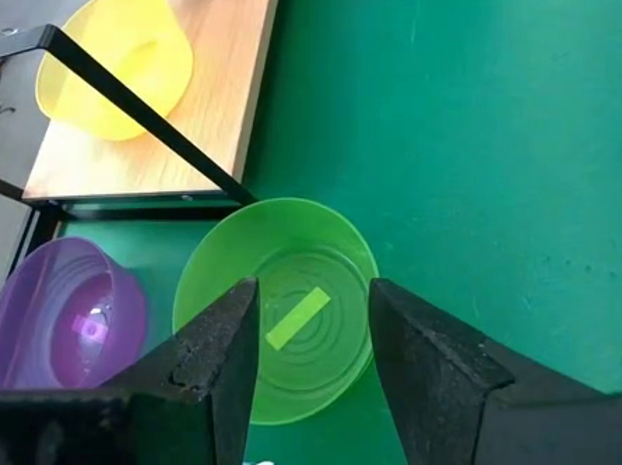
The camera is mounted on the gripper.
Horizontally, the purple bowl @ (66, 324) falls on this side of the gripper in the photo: left
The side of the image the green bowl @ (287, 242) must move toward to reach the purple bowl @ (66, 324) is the left.
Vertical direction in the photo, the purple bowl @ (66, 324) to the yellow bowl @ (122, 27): up.
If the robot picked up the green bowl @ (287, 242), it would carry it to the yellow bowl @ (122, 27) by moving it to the left in the frame.
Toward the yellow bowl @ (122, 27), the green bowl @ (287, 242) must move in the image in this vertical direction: up.
